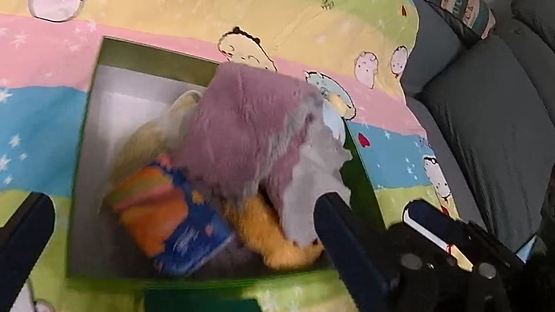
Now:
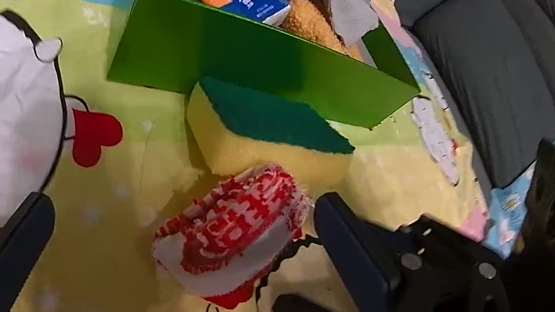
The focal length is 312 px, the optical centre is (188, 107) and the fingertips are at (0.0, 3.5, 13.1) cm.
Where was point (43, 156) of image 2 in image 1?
out of view
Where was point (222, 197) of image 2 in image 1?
out of view
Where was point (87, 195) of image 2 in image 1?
out of view
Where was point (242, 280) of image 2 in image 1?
out of view
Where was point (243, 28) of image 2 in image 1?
[170, 289]
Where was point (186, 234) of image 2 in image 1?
out of view
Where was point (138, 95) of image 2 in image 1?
[96, 300]
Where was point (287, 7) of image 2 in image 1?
[227, 239]
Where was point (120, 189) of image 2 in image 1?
out of view
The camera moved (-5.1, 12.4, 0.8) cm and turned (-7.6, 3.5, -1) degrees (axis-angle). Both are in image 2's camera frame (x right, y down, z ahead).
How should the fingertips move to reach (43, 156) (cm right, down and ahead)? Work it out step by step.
In image 1: out of view, so can't triangulate
Depth ≈ 15.3 cm
Right of the camera ≈ -7.7 cm
Down from the camera ≈ 2.7 cm
Offset = (right, down, depth) - fingertips = (-7.7, 2.7, 15.3) - (0.0, 3.5, 13.1) = (-7.7, -0.8, 2.2) cm
If I closed now, would that point be between the fingertips? no
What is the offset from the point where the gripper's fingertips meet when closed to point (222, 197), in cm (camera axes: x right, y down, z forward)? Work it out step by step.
In image 1: out of view, so can't triangulate
Depth ≈ 14.0 cm
Right of the camera ≈ 1.6 cm
Down from the camera ≈ 4.2 cm
Offset = (right, down, depth) - fingertips = (1.6, 4.2, 14.0) - (0.0, 3.5, 13.1) = (1.6, 0.7, 0.9) cm
If I closed now, would that point be between the fingertips? maybe
